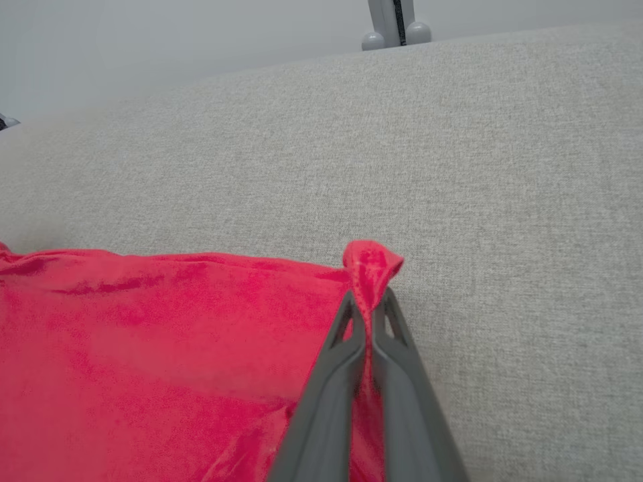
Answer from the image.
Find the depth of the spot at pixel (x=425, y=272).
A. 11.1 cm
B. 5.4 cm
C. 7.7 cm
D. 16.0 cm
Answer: D
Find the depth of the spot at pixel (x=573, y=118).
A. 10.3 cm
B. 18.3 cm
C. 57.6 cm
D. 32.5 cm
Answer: B
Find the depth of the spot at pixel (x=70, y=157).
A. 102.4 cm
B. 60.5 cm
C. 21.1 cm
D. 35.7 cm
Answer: D
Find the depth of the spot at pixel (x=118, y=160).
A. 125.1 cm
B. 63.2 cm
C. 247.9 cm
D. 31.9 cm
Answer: D
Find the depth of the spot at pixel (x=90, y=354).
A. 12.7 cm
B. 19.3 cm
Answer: B
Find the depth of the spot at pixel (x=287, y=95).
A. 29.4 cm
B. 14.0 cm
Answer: A
